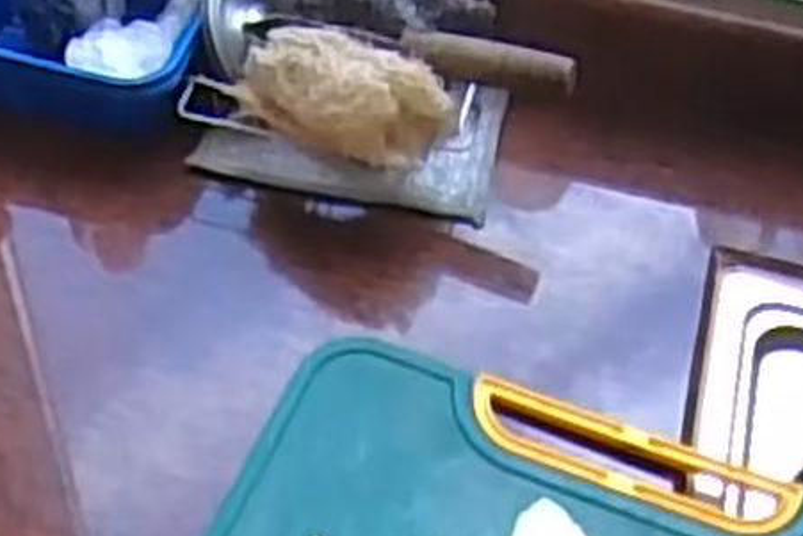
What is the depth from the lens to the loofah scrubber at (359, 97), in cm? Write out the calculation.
Edge pixels: (246, 54), (453, 128)
Actual size across the view ≈ 10.6 cm
Size in pixels = √((453 - 246)² + (128 - 54)²) = 220 px
Focal length ≈ 1340 px
Depth = focal length · actual size / size in pixels = 1340 · 10.6 / 220 = 64.6 cm
